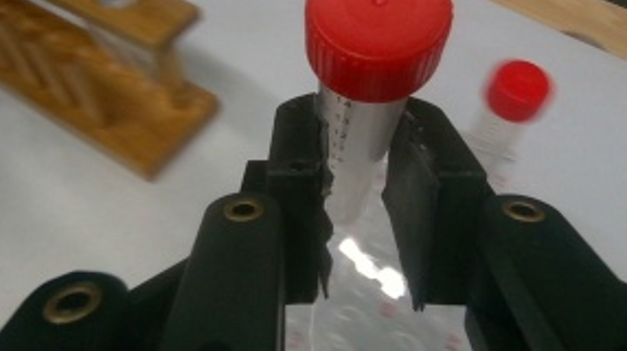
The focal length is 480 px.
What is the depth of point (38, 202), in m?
0.273
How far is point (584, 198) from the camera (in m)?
0.278
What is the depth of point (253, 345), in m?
0.047
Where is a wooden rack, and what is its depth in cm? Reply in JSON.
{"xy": [106, 75], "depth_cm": 31.7}
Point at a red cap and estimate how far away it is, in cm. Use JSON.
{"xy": [378, 1], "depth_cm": 5.4}
